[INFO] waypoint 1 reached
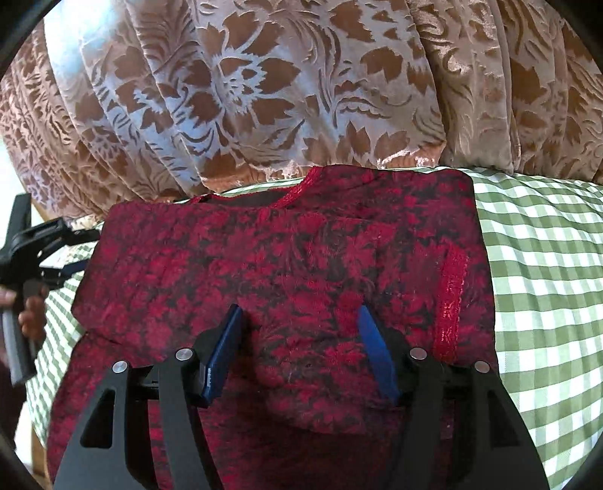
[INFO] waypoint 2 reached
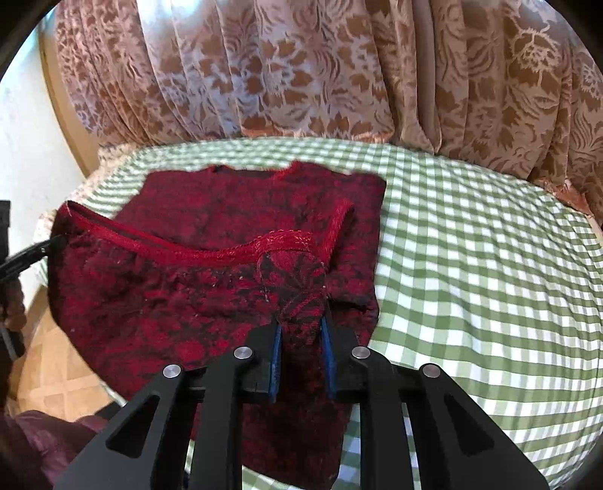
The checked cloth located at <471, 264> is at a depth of 0.225 m.
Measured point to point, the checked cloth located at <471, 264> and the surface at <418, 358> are 0.143 m apart.
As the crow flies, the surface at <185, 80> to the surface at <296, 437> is 0.694 m.
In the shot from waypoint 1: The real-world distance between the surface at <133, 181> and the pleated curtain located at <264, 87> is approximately 0.333 m.
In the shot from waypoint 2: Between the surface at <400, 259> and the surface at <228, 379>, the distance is 0.231 m.
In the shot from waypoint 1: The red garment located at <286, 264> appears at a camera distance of 0.128 m.
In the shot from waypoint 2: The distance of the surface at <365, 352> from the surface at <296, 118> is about 0.551 m.
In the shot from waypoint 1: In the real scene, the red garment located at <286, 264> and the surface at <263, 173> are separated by 0.276 m, point to point.
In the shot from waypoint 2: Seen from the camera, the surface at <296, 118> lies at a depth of 0.496 m.
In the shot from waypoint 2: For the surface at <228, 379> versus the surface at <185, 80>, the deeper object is the surface at <185, 80>.
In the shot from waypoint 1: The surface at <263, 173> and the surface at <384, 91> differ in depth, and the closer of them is the surface at <384, 91>.
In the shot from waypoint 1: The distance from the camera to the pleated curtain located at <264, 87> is 0.234 m.
